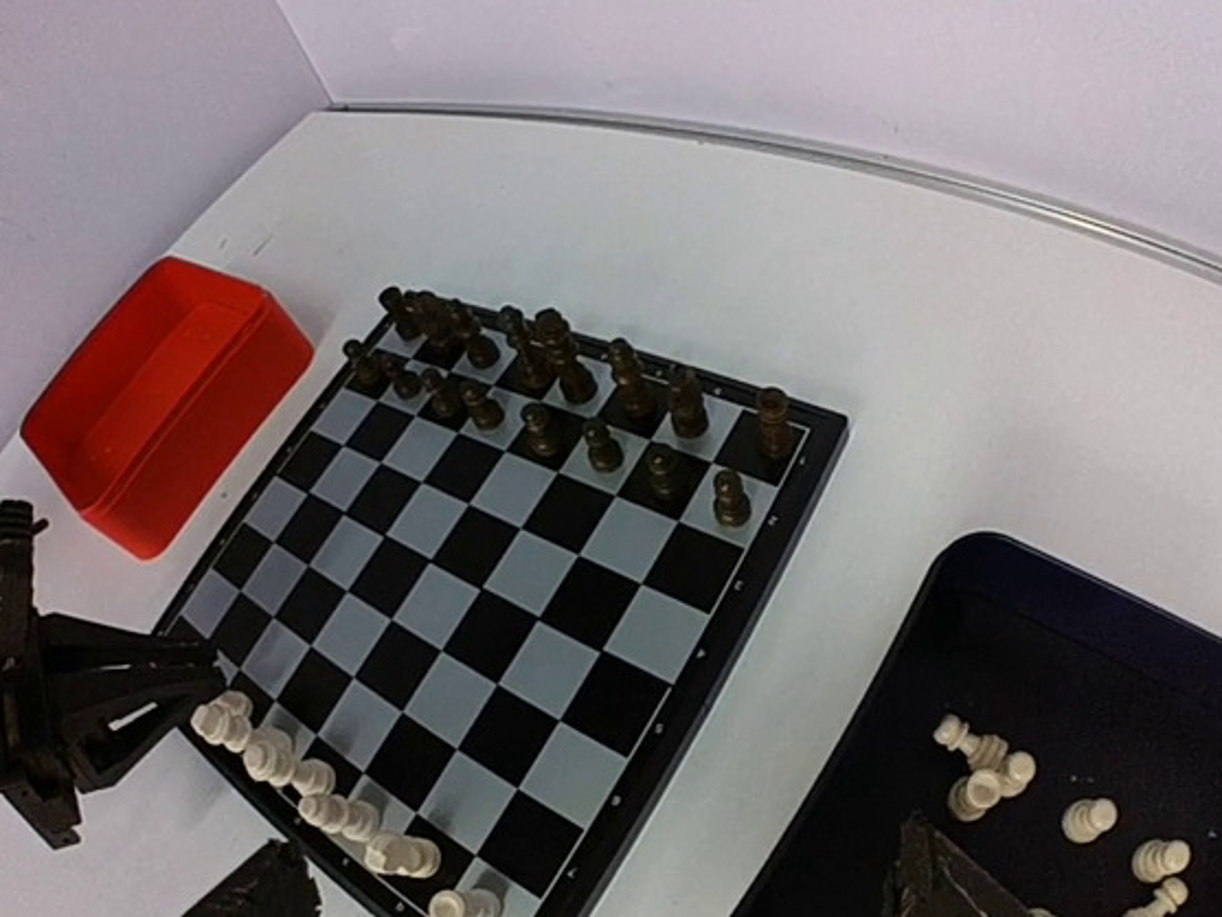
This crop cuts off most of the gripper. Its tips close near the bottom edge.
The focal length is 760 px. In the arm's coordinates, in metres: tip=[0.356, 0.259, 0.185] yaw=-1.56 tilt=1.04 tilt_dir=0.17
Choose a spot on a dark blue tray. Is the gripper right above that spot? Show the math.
Dark blue tray: pixel (1139, 711)
Where the gripper would land: (728, 908)
Gap right in the picture ≈ 0.171 m
Gap up in the picture ≈ 0.049 m
Picture right, in the arm's axes = (cos(yaw), sin(yaw)) = (cos(-1.56), sin(-1.56)) = (0.011, -1.000)
Picture up, in the arm's axes = (-sin(yaw), cos(yaw)) = (1.000, 0.011)
Move = gap right × picture right + gap up × picture up = 0.171 × (0.011, -1.000) + 0.049 × (1.000, 0.011) = (0.051, -0.170) m
Target = tip + move = (0.356, 0.259) + (0.051, -0.170) = (0.407, 0.089) m
Length of the move = √(0.051² + (-0.170)²) = 0.177 m
Lined up (within 0.02 m)? 0.177 ≥ 0.02, so no
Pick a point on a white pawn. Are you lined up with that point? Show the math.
White pawn: pixel (1087, 821)
Where the gripper would land: (728, 908)
Gap right in the picture ≈ 0.132 m
Gap up in the picture ≈ 0.011 m
Picture right, in the arm's axes = (cos(yaw), sin(yaw)) = (cos(-1.56), sin(-1.56)) = (0.011, -1.000)
Picture up, in the arm's axes = (-sin(yaw), cos(yaw)) = (1.000, 0.011)
Move = gap right × picture right + gap up × picture up = 0.132 × (0.011, -1.000) + 0.011 × (1.000, 0.011) = (0.012, -0.132) m
Target = tip + move = (0.356, 0.259) + (0.012, -0.132) = (0.368, 0.127) m
Length of the move = √(0.012² + (-0.132)²) = 0.133 m
Lined up (within 0.02 m)? 0.133 ≥ 0.02, so no
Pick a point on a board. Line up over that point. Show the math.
Board: pixel (477, 624)
Where the gripper would land: (728, 908)
Gap right in the picture ≈ -0.097 m
Gap up in the picture ≈ 0.121 m
Picture right, in the arm's axes = (cos(yaw), sin(yaw)) = (cos(-1.56), sin(-1.56)) = (0.011, -1.000)
Picture up, in the arm's axes = (-sin(yaw), cos(yaw)) = (1.000, 0.011)
Move = gap right × picture right + gap up × picture up = -0.097 × (0.011, -1.000) + 0.121 × (1.000, 0.011) = (0.120, 0.098) m
Target = tip + move = (0.356, 0.259) + (0.120, 0.098) = (0.476, 0.357) m
Length of the move = √(0.120² + 0.098²) = 0.155 m
Lined up before moving (within 0.02 m)? 0.155 ≥ 0.02, so no
